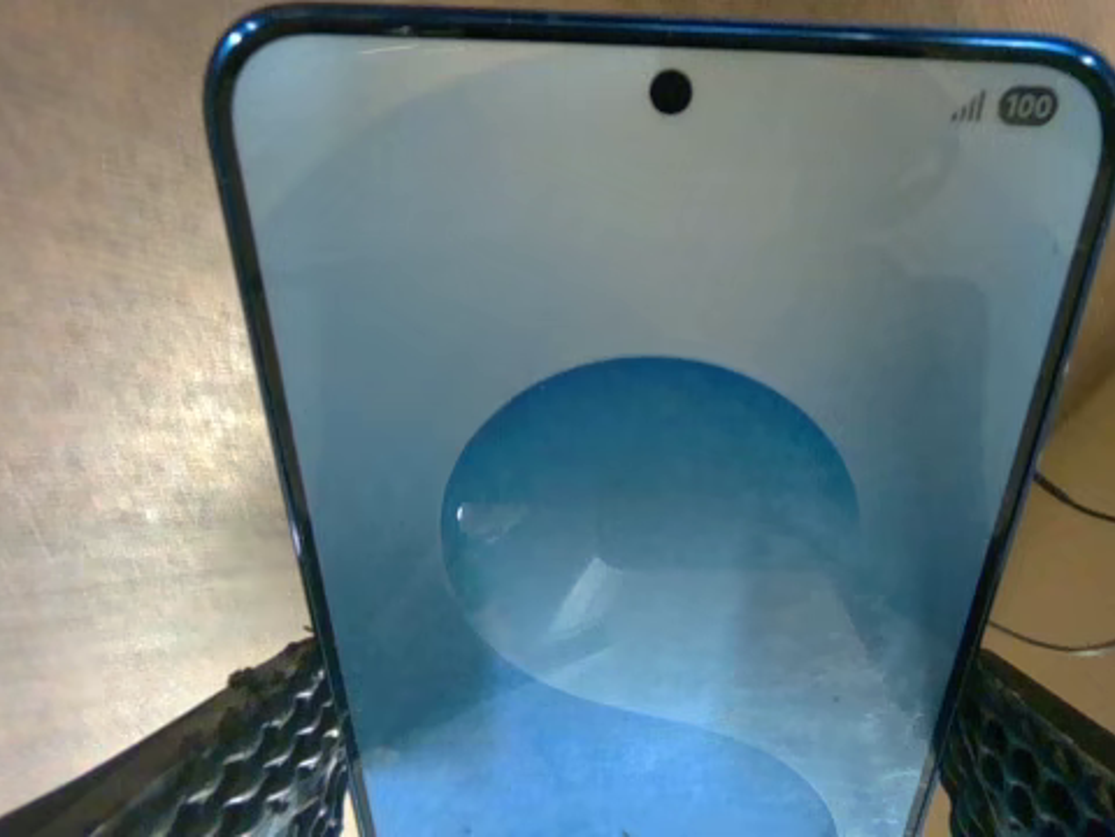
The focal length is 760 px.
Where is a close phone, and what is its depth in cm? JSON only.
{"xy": [667, 259], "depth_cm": 6.9}
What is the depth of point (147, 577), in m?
0.19
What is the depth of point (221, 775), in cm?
6.8
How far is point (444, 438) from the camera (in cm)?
7.6
